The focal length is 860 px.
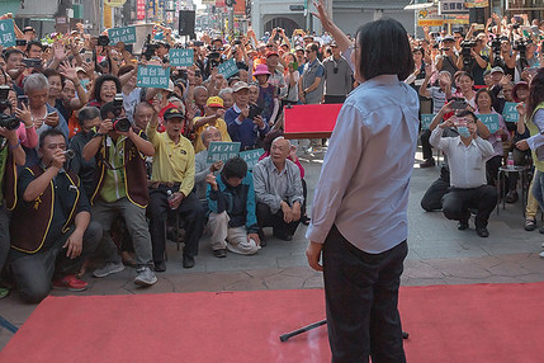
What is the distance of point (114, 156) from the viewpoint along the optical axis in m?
7.44

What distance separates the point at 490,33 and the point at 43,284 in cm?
1452

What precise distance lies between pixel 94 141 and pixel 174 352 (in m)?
2.57

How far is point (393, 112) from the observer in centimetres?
351

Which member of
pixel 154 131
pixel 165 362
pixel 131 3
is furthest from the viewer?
pixel 131 3

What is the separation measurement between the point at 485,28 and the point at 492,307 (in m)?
16.7

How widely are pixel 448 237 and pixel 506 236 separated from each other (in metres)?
0.59

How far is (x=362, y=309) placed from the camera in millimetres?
3550

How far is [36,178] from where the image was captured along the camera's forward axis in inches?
272

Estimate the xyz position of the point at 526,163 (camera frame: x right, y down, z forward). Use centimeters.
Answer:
(295, -21, 981)

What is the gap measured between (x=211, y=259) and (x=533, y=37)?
12.1 meters

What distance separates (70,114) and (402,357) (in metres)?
5.77

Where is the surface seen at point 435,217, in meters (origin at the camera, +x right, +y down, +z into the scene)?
(1.83, 0.41, 9.57)

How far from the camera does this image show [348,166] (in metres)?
3.47

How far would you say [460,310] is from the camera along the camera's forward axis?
583cm

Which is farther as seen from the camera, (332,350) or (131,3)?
(131,3)

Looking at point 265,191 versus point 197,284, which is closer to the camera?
point 197,284

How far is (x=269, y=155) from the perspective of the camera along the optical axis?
341 inches

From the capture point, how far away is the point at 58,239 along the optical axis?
7091 mm

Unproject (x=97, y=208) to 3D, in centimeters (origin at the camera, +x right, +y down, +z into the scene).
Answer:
(-149, 23, 749)

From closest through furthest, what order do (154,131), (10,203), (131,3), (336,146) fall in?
(336,146)
(10,203)
(154,131)
(131,3)

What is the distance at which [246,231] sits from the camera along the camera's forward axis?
8354mm

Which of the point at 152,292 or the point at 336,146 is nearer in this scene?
the point at 336,146
